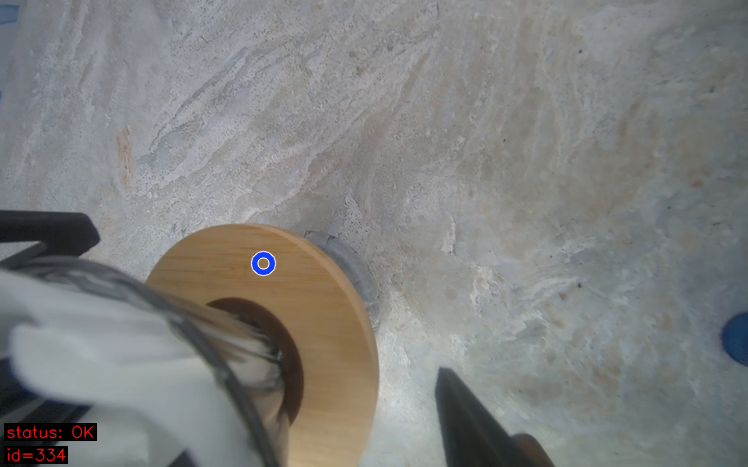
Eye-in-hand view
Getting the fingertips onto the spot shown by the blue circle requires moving 3.6 cm left, 2.8 cm up and 3.0 cm forward.
